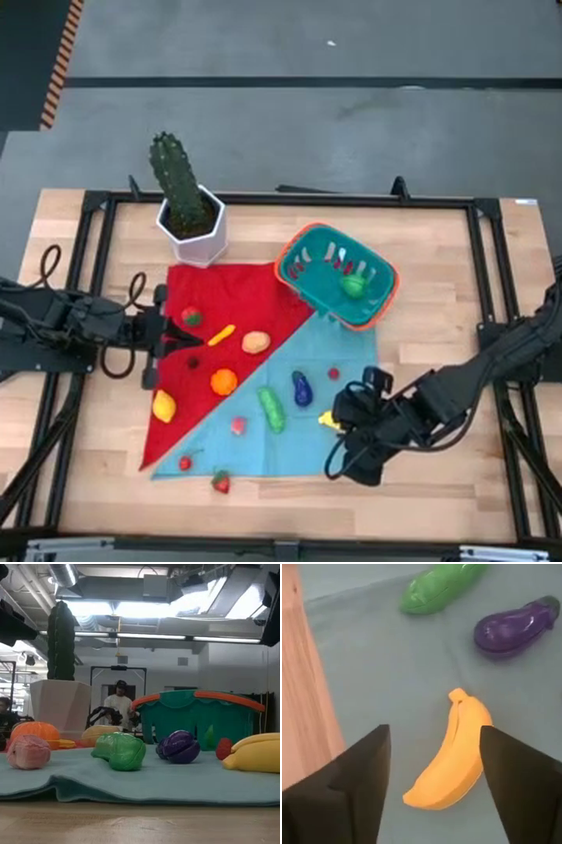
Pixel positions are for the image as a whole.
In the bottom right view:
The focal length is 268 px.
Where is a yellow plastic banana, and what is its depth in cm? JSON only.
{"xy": [447, 763], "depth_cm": 18.4}
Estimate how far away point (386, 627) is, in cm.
23.0
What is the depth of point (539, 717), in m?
0.208
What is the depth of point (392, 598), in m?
0.232
